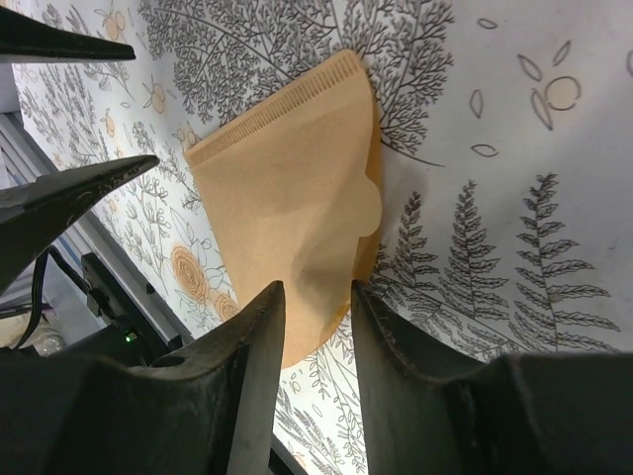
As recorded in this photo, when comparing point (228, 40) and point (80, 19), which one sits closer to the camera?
point (228, 40)

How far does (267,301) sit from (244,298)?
96mm

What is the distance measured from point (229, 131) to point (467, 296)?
11.7 centimetres

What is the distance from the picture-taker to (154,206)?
243 mm

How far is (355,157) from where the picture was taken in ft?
0.428

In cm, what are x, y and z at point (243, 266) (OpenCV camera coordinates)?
(-3.9, 1.3, 19.9)

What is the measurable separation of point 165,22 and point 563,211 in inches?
6.92

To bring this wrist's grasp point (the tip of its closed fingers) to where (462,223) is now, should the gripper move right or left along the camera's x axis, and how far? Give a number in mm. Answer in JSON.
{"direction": "right", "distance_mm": 44}

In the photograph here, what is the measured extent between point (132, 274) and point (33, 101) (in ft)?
0.547

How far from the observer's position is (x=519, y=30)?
3.50 inches

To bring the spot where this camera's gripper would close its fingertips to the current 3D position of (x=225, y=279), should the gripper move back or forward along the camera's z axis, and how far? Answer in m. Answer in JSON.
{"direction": "forward", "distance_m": 0.069}

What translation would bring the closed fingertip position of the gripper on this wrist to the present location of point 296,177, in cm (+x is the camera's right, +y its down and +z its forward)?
(-0.8, -4.4, 0.2)

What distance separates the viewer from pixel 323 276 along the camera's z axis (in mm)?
161

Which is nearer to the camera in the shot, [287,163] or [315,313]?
[287,163]

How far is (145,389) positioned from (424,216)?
0.100m

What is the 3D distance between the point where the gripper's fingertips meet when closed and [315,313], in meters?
0.027

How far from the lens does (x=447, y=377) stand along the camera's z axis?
0.129 ft

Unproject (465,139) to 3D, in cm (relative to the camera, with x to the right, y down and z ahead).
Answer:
(4.0, -2.8, 10.6)

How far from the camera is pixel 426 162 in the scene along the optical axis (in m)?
0.116

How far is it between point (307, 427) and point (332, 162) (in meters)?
0.156

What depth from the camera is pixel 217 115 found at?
171mm

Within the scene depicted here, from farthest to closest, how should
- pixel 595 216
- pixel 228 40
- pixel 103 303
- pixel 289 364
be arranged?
pixel 103 303 > pixel 289 364 > pixel 228 40 > pixel 595 216

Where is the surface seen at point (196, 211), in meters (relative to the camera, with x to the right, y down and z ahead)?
(-0.068, -0.017, 0.212)

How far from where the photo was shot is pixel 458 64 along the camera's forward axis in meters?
0.100

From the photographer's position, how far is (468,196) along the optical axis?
0.111 metres

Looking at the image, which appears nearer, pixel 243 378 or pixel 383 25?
pixel 243 378

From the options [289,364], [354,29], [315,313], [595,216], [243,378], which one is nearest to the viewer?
[243,378]
